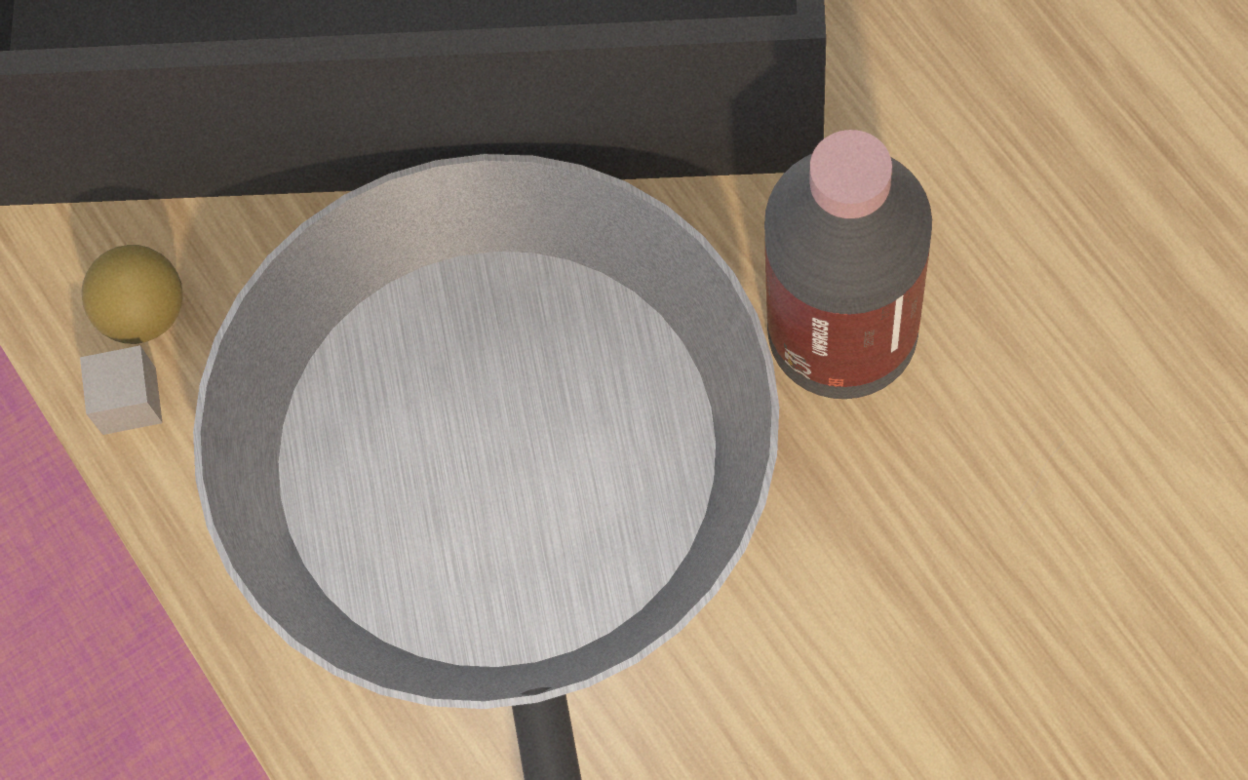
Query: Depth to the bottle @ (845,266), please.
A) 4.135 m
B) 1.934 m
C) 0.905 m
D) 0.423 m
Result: C
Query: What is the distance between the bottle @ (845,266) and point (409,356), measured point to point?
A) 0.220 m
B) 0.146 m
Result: A
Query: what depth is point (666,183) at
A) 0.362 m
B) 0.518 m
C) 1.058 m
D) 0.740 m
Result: C
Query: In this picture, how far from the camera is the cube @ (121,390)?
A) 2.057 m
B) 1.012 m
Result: B
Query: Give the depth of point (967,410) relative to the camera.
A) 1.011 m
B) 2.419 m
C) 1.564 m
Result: A
